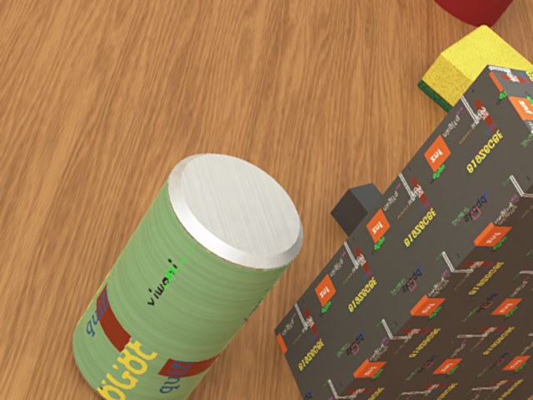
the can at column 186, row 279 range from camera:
18.9 in
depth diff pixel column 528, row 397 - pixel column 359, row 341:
4.4 in
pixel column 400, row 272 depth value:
21.5 in
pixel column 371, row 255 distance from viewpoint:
22.2 in
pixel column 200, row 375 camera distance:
21.1 in
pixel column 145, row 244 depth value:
19.4 in
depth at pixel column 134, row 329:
20.0 in
